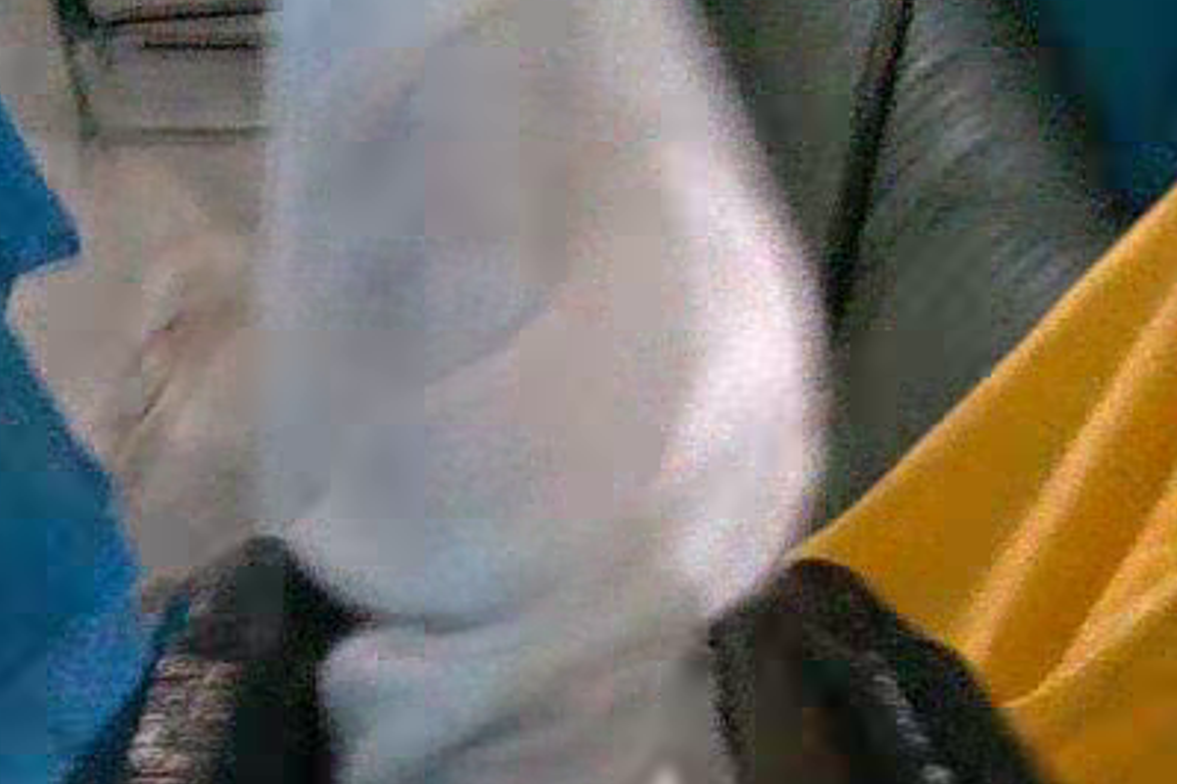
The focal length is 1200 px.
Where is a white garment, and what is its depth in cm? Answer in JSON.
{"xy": [538, 308], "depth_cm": 8.2}
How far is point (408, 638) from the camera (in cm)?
8.4
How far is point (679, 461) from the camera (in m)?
0.085
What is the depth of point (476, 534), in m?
0.082
